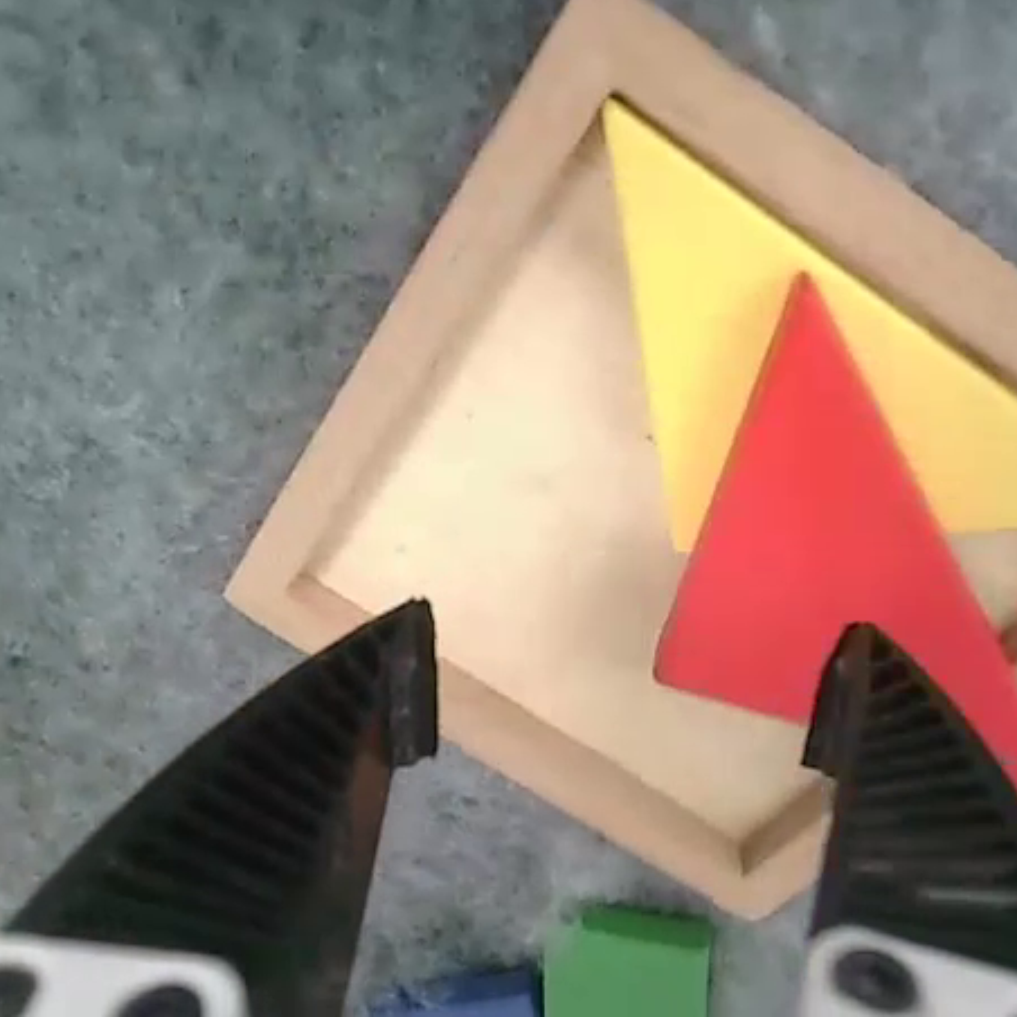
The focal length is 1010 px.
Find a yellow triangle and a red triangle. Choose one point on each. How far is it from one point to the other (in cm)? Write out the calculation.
Yellow triangle: pixel (714, 320), depth ≈ 14.3 cm
Red triangle: pixel (824, 545), depth ≈ 15.0 cm
Gap in the image plane ≈ 3.7 cm
Depth gap = 15.0 - 14.3 = 0.7 cm
Straight-line distance = √(gap in the image plane² + depth gap²) = √(3.7² + 0.7²) = 3.8 cm
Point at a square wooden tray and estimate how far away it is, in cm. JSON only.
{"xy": [437, 307], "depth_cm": 15.1}
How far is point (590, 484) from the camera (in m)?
0.169
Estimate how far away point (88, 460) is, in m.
0.188
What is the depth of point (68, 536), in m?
0.198
